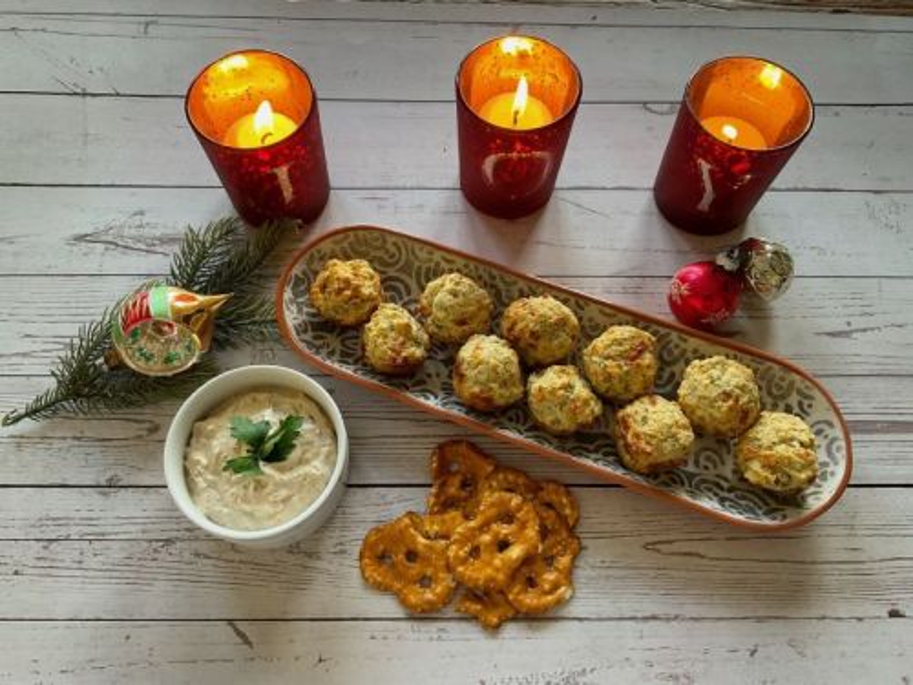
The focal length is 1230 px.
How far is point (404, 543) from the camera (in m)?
0.673
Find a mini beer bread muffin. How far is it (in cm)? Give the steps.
Position in the image: (778, 453)
Edges: (753, 426), (808, 486)
Size in the image = sqrt((808 - 753)^2 + (486 - 426)^2) = 81 px
Actual size: about 4.3 cm
Depth = focal length * actual size / size in the image = 1230 * 4.3 / 81 = 65.3 cm
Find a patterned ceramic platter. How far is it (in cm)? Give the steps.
Position in the image: (596, 315)
Edges: (283, 276), (848, 479)
Size in the image = sqrt((848 - 283)^2 + (479 - 276)^2) = 600 px
Actual size: about 33.7 cm
Depth = focal length * actual size / size in the image = 1230 * 33.7 / 600 = 69.1 cm
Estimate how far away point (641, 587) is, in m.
0.671
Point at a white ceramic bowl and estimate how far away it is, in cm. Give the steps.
Position in the image: (218, 399)
Edges: (198, 389), (320, 525)
Size in the image = sqrt((320 - 198)^2 + (525 - 389)^2) = 183 px
Actual size: about 9.7 cm
Depth = focal length * actual size / size in the image = 1230 * 9.7 / 183 = 65.2 cm
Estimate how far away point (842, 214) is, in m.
0.775
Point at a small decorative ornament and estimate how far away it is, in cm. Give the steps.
Position in the image: (163, 329)
Edges: (104, 358), (229, 296)
Size in the image = sqrt((229 - 104)^2 + (358 - 296)^2) = 140 px
Actual size: about 7.6 cm
Depth = focal length * actual size / size in the image = 1230 * 7.6 / 140 = 66.8 cm
